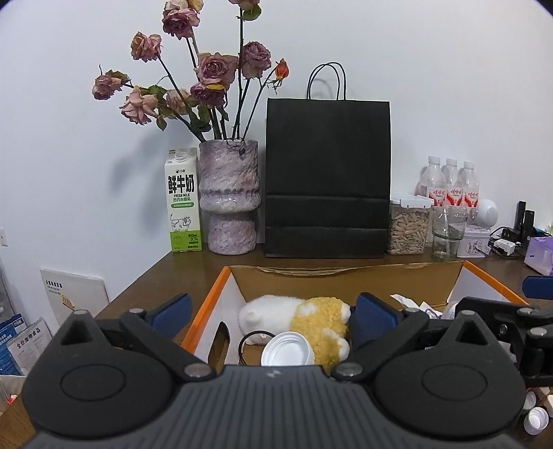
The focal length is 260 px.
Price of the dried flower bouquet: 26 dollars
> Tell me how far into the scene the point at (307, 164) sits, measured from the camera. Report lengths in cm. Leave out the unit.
49.5
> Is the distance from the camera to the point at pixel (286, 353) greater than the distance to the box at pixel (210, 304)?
no
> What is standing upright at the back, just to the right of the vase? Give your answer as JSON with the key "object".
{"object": "paper bag"}
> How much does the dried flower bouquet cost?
The dried flower bouquet costs 26 dollars.
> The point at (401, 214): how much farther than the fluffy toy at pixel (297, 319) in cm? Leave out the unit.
27.1
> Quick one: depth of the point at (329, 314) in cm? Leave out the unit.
22.9
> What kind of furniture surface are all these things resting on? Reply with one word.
Table
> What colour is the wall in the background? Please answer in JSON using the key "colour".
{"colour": "white"}
